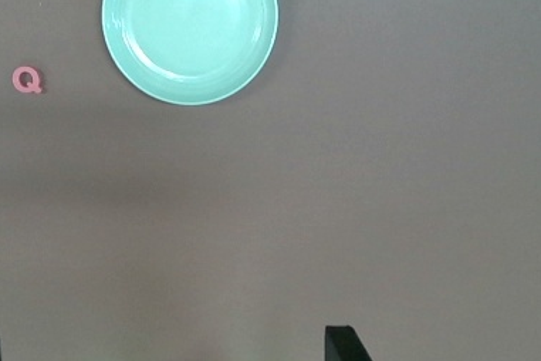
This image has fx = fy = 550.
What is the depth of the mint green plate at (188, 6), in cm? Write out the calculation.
True span ≈ 19.7 cm
Edge pixels: (102, 14), (277, 14)
Span in the image = 277 − 102 = 175 px
Depth = focal length × true span / span in the image = 550 × 19.7 / 175 = 61.9 cm
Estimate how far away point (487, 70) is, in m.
0.642
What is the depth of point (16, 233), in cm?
71.2
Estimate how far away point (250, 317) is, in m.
0.726
